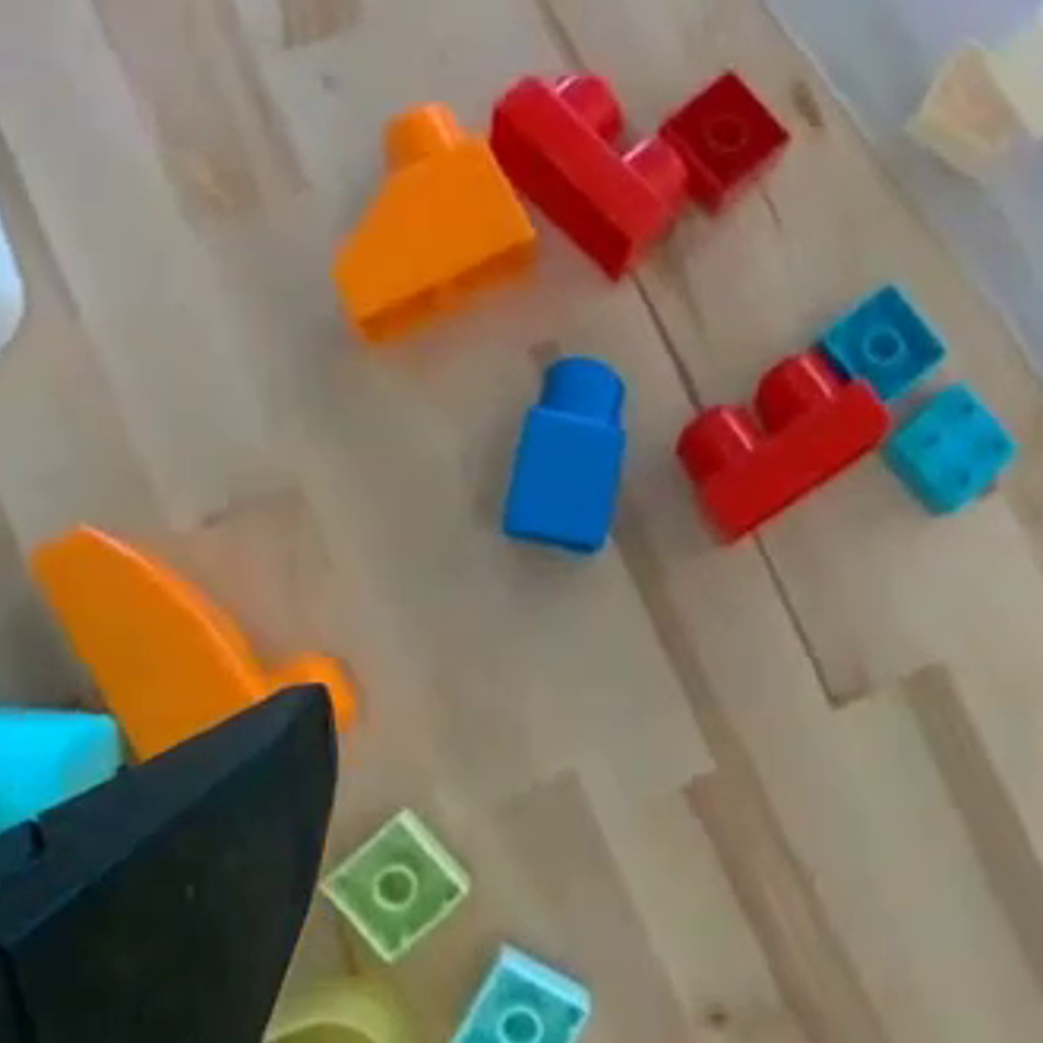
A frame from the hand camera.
Q: After turning this image a quarter turn clockwise, is the orange block located at x=159, y=643 above or below the blue block located at x=557, y=494?
1. above
2. below
A: 1
Q: If I drag the red block located at x=763, y=463 straight toward the blue block located at x=557, y=494, which way does it move in the image, right or left?
1. left
2. right
A: 1
Q: If y increases upward from the bottom of the image, is the y of the red block located at x=763, y=463 minus the y of the orange block located at x=159, y=643 positive or negative?
1. positive
2. negative
A: 1
Q: If this photo were printed on thin paper and viewed through the back against a light, would the orange block located at x=159, y=643 appear to the left or right of the red block located at x=763, y=463?
1. right
2. left
A: 1
